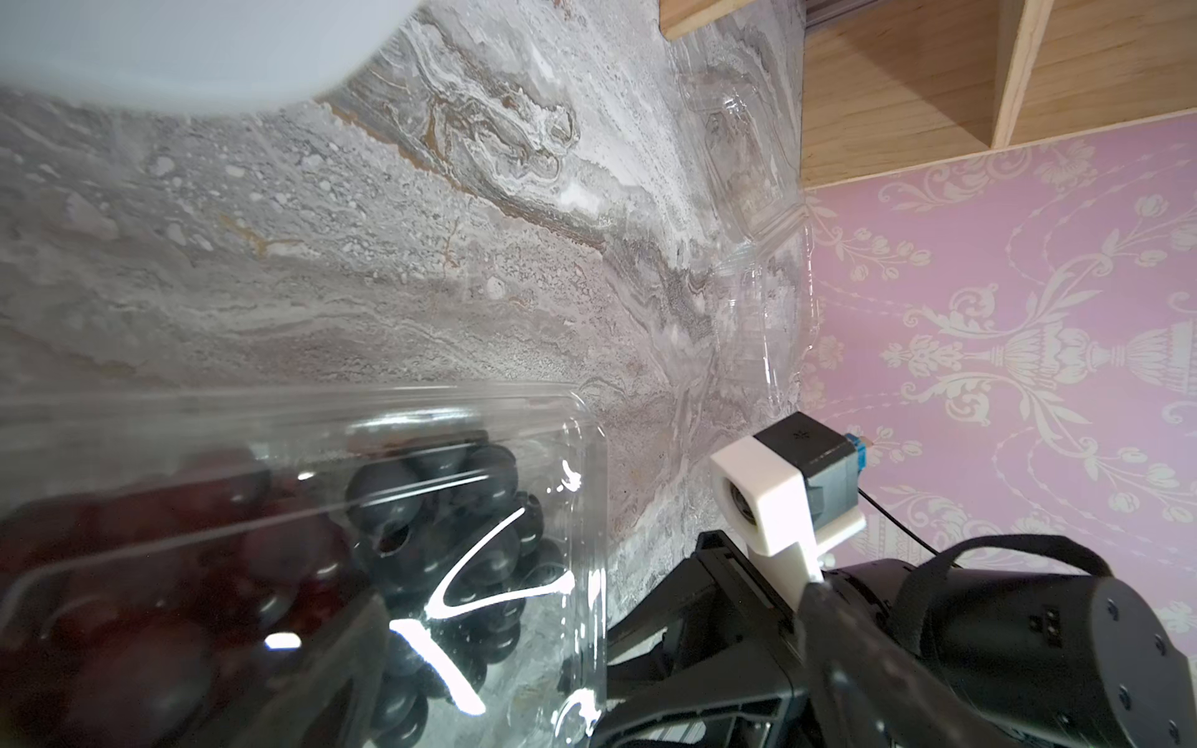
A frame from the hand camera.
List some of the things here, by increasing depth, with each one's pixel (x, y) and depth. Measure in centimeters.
1. dark grape: [396, 698]; 12.2 cm
2. wooden shelf: [893, 85]; 52.6 cm

